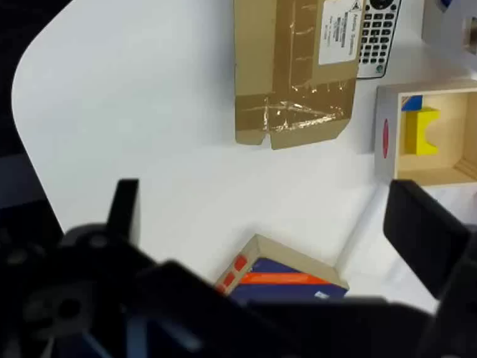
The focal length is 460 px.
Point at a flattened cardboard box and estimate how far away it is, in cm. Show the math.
Location: (300, 43)
Endpoints: (233, 33), (360, 33)
Span in the image = 360 - 233 = 127 px
Real span ~ 15.6 cm
Distance = focal length * real span / span in the image = 460 * 15.6 / 127 = 56.5 cm
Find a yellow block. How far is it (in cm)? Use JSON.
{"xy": [421, 131], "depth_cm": 61.7}
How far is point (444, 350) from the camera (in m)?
0.072
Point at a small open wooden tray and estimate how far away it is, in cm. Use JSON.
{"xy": [438, 176], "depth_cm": 64.2}
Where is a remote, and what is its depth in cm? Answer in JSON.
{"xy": [387, 0], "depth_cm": 55.8}
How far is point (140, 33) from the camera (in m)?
0.574
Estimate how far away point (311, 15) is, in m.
0.524
